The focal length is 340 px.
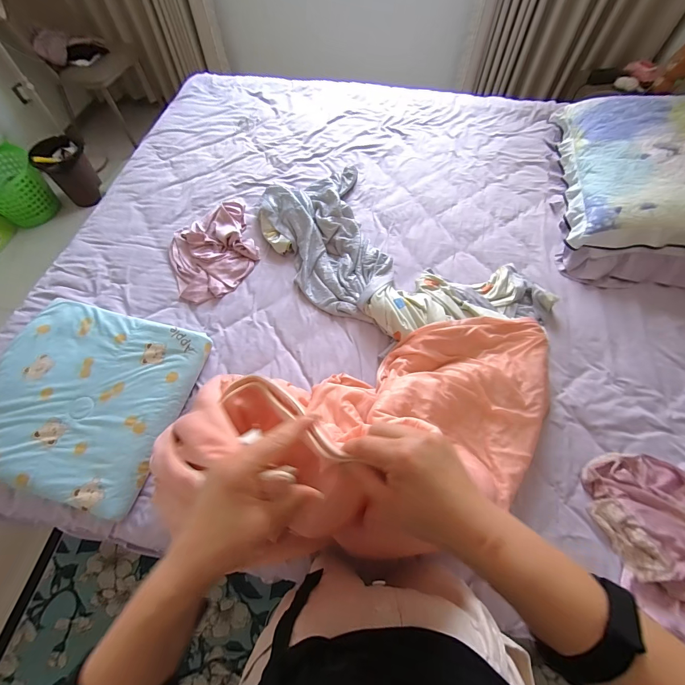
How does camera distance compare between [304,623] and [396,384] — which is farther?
[396,384]

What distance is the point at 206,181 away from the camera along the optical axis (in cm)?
133.6

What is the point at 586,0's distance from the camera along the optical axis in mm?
1669

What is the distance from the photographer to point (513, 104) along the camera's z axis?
60.14 inches

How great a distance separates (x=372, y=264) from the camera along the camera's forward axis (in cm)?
108.0

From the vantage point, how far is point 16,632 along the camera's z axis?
1.042 m

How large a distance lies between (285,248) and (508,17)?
6.058 feet

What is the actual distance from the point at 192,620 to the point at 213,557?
0.061 meters

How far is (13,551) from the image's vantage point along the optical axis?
1407 millimetres

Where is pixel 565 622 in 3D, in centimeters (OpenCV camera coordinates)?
(15.4, 19.3, 23.4)

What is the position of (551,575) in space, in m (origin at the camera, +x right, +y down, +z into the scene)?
(0.147, 0.165, 0.240)

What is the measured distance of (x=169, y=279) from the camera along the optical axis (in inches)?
43.14

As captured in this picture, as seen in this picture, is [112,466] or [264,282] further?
[264,282]

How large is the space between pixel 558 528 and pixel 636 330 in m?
0.624

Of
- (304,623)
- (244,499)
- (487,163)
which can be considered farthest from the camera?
(487,163)

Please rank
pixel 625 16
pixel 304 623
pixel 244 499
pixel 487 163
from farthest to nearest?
pixel 625 16
pixel 487 163
pixel 304 623
pixel 244 499

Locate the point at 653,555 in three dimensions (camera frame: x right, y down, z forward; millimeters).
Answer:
(654, 447, 713)

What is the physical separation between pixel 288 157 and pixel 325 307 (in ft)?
2.558

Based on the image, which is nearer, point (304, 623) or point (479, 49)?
point (304, 623)

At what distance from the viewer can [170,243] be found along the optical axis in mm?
1173

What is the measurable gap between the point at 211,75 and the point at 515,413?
2081 millimetres

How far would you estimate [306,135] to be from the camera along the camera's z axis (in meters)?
1.466

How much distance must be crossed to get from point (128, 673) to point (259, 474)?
15.1 centimetres
